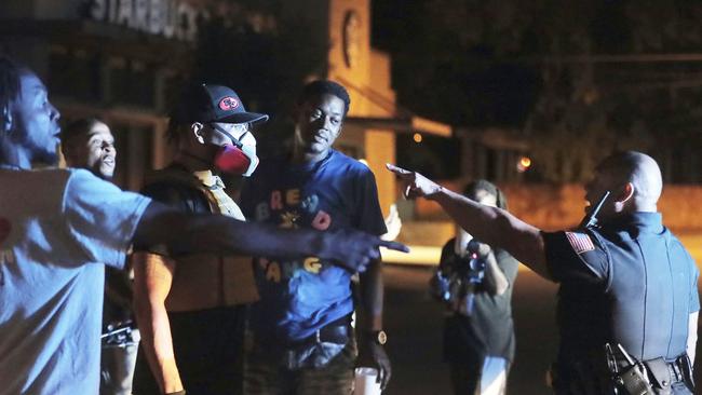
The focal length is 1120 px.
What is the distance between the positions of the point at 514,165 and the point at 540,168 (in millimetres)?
5694

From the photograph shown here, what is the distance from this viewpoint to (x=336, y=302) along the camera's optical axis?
4383 millimetres

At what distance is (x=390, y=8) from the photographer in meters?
32.7

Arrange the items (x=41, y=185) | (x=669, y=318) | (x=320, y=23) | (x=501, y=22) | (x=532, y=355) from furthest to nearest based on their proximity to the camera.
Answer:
(x=501, y=22) → (x=320, y=23) → (x=532, y=355) → (x=669, y=318) → (x=41, y=185)

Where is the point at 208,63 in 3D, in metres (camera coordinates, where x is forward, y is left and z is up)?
(13.61, 1.72, 1.63)

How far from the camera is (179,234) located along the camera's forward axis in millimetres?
2375

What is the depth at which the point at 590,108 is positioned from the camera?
111ft

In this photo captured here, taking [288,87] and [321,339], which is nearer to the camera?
[321,339]

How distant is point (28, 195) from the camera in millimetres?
2465

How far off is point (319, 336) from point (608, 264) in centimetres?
114

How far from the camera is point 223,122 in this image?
381cm

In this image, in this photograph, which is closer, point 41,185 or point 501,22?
point 41,185

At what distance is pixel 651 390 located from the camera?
3.92m

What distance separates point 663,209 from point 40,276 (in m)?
34.8

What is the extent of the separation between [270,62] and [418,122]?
24.6 feet

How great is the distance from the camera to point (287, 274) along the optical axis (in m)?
4.31

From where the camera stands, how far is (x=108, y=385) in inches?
205

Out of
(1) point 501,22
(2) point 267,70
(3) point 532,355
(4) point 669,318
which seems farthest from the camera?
(1) point 501,22

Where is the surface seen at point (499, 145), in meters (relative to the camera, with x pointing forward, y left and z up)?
(35.03, -4.62, 1.63)

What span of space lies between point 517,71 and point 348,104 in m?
32.0

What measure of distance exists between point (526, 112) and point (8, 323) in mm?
36071

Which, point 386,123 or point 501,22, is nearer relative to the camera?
point 386,123

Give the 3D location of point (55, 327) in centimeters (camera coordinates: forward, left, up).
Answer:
(256, 67, -30)
